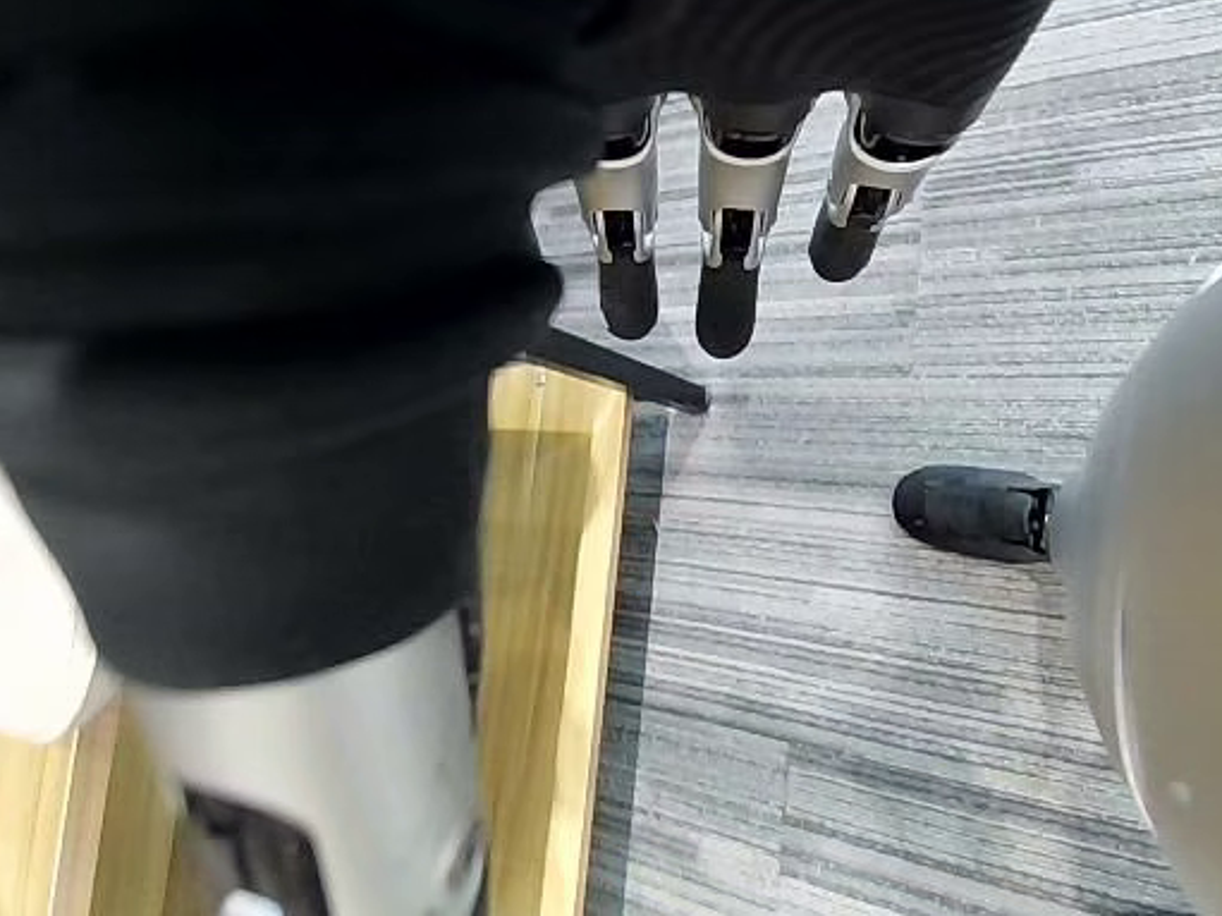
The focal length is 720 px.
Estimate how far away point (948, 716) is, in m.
0.524
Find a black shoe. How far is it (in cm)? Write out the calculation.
Position in the image: (988, 515)
Endpoints: (966, 553), (976, 467)
Apparent span = √((976 − 966)² + (553 − 467)²) = 87 px
Real span ≈ 6.2 cm
Depth = focal length × real span ÷ apparent span = 720 × 6.2 ÷ 87 = 51.3 cm
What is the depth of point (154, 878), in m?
0.292
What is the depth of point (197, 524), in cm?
4.7
